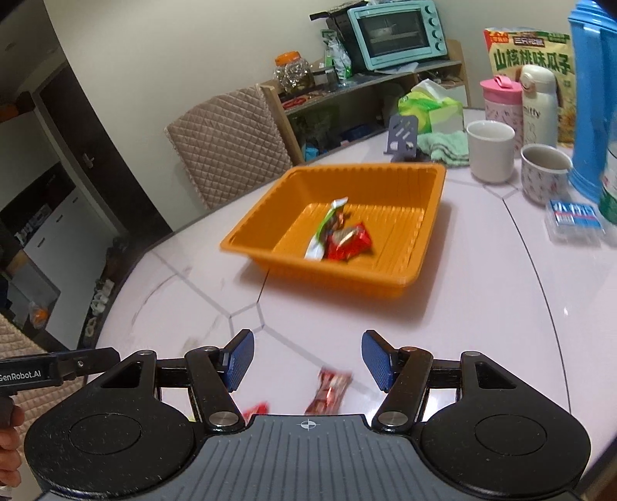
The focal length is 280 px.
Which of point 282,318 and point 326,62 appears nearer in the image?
point 282,318

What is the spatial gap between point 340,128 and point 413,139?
103.8 cm

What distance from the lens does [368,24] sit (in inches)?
33.86

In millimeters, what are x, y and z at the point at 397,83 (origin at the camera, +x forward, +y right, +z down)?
(1059, 401, -819)

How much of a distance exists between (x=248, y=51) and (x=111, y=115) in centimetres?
73.5

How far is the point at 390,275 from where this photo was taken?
26.5cm

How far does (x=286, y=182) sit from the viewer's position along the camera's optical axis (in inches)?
19.31

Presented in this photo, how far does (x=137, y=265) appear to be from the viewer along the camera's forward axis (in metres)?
0.63

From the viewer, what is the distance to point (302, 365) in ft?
1.01

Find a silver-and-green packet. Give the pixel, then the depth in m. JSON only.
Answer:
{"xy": [326, 227], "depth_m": 0.407}

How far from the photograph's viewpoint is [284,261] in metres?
0.33

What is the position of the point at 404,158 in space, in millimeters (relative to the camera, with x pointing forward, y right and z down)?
(520, 191, -212)

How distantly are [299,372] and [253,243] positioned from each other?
21.6 cm

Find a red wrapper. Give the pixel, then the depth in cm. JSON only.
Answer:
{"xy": [351, 240], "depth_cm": 37.1}

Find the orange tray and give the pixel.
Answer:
[246,246]

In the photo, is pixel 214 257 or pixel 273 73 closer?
pixel 214 257

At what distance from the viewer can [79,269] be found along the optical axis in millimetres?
2014

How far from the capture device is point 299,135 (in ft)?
4.25

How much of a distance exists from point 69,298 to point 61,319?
0.23 m

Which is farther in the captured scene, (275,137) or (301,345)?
(275,137)

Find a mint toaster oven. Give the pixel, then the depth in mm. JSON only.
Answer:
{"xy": [397, 34], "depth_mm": 921}

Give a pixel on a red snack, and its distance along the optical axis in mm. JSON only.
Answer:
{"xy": [330, 389], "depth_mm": 260}
